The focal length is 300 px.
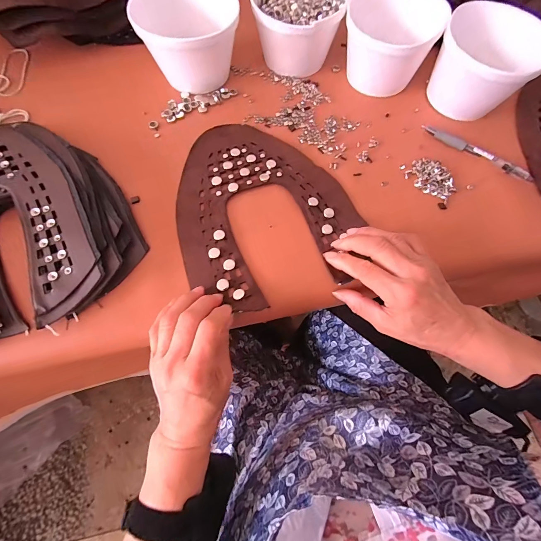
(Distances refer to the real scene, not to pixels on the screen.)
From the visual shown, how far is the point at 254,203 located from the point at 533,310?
120.0 centimetres

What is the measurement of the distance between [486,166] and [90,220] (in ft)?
1.502

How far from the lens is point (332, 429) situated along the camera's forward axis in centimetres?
28.5

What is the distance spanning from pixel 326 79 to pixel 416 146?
165mm

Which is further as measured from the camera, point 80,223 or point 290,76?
point 290,76

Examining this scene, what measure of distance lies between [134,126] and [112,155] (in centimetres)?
5.5

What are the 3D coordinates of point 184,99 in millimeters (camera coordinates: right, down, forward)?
(-117, -232, 401)

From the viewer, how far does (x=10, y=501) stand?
861 mm

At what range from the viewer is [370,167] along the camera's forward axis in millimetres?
369

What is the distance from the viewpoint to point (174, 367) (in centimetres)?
23.5

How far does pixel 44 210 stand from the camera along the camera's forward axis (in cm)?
29.4

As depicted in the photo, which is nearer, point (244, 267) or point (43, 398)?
point (244, 267)

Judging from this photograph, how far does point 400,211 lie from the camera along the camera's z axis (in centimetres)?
34.2

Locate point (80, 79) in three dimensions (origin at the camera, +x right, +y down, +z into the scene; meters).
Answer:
(-0.268, -0.269, 0.417)

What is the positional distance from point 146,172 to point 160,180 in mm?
21

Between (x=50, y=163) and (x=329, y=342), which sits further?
(x=329, y=342)

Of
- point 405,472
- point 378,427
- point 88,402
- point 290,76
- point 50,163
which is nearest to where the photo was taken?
point 405,472

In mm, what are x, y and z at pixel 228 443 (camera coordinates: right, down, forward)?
(-53, 217, 370)

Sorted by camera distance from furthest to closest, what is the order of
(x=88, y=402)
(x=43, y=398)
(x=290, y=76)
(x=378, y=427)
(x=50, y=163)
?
(x=88, y=402), (x=43, y=398), (x=290, y=76), (x=50, y=163), (x=378, y=427)

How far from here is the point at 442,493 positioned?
7.67 inches

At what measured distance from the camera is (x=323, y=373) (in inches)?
18.08

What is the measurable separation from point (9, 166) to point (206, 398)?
0.319m

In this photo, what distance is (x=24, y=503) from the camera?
864 millimetres
